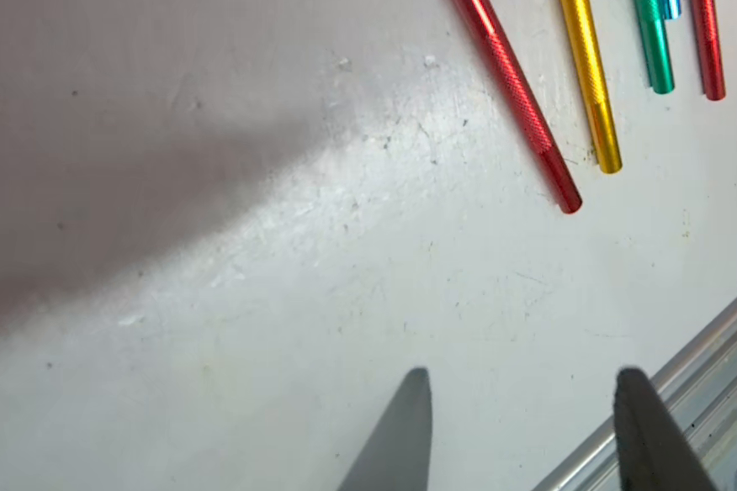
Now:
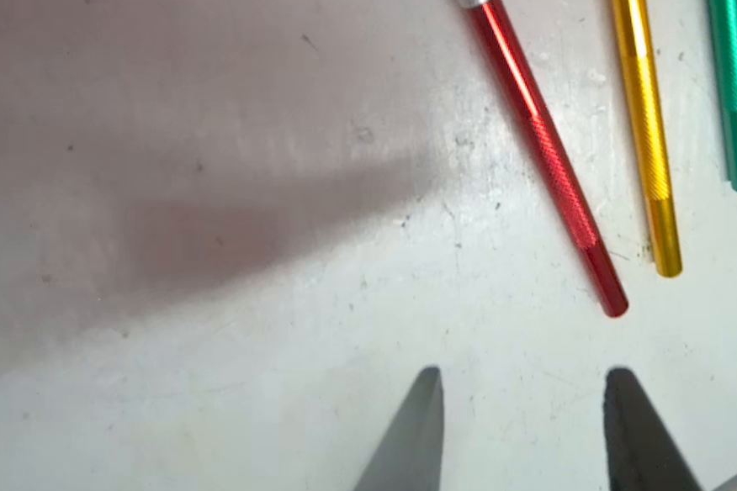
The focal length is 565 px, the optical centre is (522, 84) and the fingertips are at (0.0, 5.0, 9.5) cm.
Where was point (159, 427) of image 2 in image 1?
[179, 363]
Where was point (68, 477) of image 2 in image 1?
[97, 423]
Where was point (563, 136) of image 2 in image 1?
[517, 53]
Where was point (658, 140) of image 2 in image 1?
[593, 52]
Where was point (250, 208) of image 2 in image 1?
[247, 140]
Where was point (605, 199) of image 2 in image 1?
[553, 110]
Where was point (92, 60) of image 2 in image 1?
[91, 6]
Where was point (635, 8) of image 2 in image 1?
out of view
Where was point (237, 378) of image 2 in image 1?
[248, 307]
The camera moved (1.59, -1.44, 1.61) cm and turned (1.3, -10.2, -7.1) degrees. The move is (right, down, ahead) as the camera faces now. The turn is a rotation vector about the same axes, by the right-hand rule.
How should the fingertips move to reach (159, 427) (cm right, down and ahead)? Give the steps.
In image 1: (179, 363)
Lens distortion: small
Without the rotation = (179, 363) rotated by (-1.3, 10.2, 7.1) degrees = (273, 318)
Disparity in x = 273 - 159 = 114 px
Pixels from centre = 273 - 522 = -249 px
Depth = (focal length · move right - pixels from centre · move ahead) / disparity = (565 · 1.59 - (-249) · 1.61) / 114 = (898.35 - (-400.89)) / 114 = 1299.24 / 114 = 11.4 cm
Right of the camera ≈ -7.4 cm
Down from the camera ≈ 6.5 cm
From the fingertips = (right, down, depth) - fingertips = (-7.4, 6.5, 11.4) - (0.0, 5.0, 9.5) = (-7.4, 1.5, 1.9) cm
Would the fingertips close on that exact spot? no
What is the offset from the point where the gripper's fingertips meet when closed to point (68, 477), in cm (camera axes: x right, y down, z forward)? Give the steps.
In image 1: (97, 423)
Lens distortion: small
Without the rotation = (97, 423) rotated by (-1.3, 10.2, 7.1) degrees = (199, 358)
Disparity in x = 199 - 68 = 131 px
Pixels from centre = 199 - 522 = -323 px
Depth = (focal length · move right - pixels from centre · move ahead) / disparity = (565 · 1.59 - (-323) · 1.61) / 131 = (898.35 - (-520.03)) / 131 = 1418.38 / 131 = 10.8 cm
Right of the camera ≈ -8.7 cm
Down from the camera ≈ 7.1 cm
From the fingertips = (right, down, depth) - fingertips = (-8.7, 7.1, 10.8) - (0.0, 5.0, 9.5) = (-8.7, 2.1, 1.3) cm
Would the fingertips close on that exact spot? no
